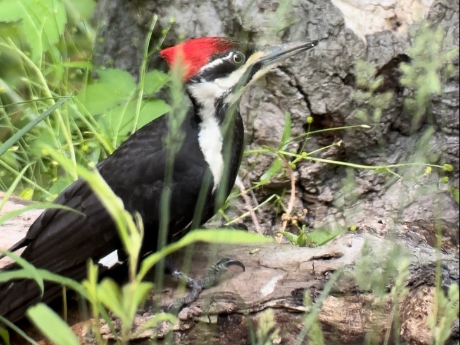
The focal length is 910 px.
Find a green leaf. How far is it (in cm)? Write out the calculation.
Location: (127, 118)
Edges: (109, 126), (166, 103)
Size in pixels = √((166 − 109)² + (126 − 103)²) = 61 px
Actual size ≈ 5.4 cm
Distance from the camera = focal length × actual size ÷ size in pixels = 910 × 5.4 ÷ 61 = 80.6 cm
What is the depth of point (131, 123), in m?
0.805
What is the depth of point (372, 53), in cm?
82.5
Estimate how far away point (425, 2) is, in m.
0.837
